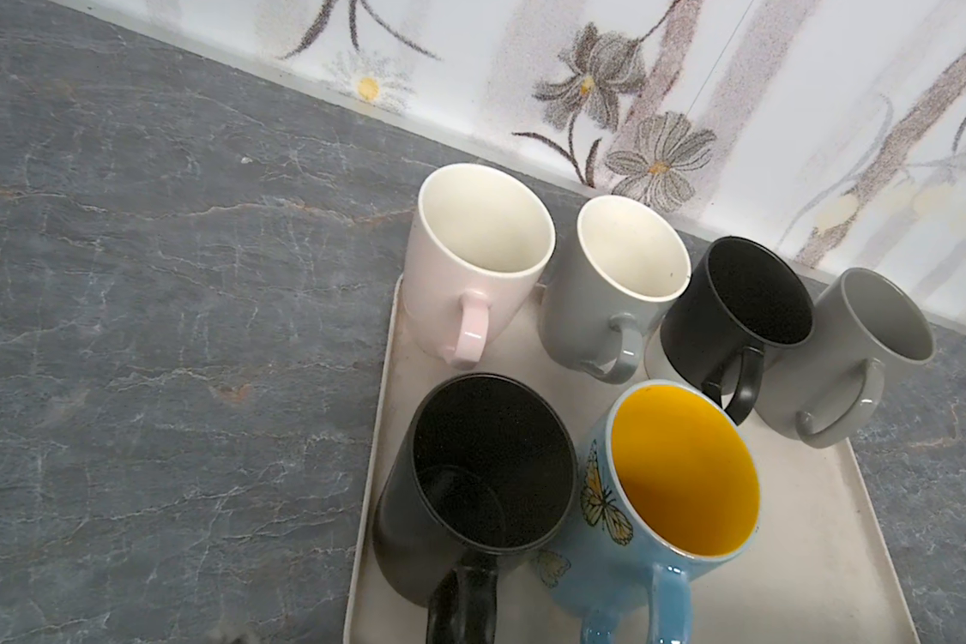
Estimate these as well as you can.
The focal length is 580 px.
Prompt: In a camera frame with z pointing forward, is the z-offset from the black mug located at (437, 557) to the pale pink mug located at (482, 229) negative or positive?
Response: positive

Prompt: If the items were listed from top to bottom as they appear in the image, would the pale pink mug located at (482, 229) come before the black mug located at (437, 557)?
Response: yes

